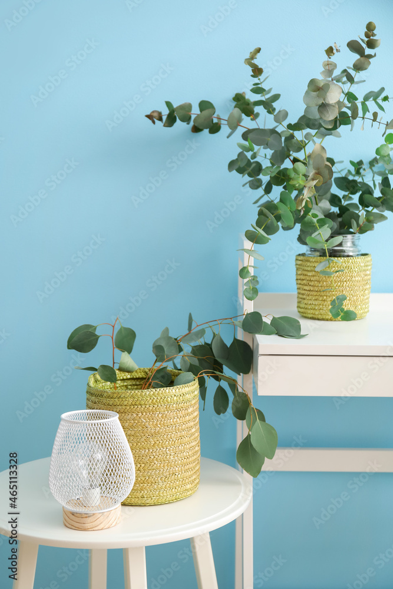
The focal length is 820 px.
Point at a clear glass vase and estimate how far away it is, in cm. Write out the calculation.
Location: (339, 248)
Opposite edges: (306, 254), (359, 244)
Span in pixels = sqrt((359 - 306)^2 + (254 - 244)^2) = 54 px
Real span ≈ 11.1 cm
Distance = focal length * real span / span in pixels = 820 * 11.1 / 54 = 168.6 cm
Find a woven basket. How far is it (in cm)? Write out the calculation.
Location: (154, 433)
Opposite edges: (128, 373), (182, 497)
Span in pixels = sqrt((182 - 128)^2 + (497 - 373)^2) = 135 px
Real span ≈ 22.9 cm
Distance = focal length * real span / span in pixels = 820 * 22.9 / 135 = 139.1 cm
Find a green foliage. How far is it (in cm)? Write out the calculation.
Location: (200, 367)
Opposite edges: (82, 326), (276, 434)
Span in pixels = sqrt((276 - 82)^2 + (434 - 326)^2) = 222 px
Real span ≈ 40.4 cm
Distance = focal length * real span / span in pixels = 820 * 40.4 / 222 = 149.2 cm
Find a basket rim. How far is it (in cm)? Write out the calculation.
Location: (138, 377)
Opposite edges: (87, 381), (198, 381)
Span in pixels = 198 - 87 = 111 px
Real span ≈ 20.6 cm
Distance = focal length * real span / span in pixels = 820 * 20.6 / 111 = 152.2 cm
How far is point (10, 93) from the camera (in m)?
1.875
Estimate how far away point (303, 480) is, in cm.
194.8
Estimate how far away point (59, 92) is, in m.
1.871
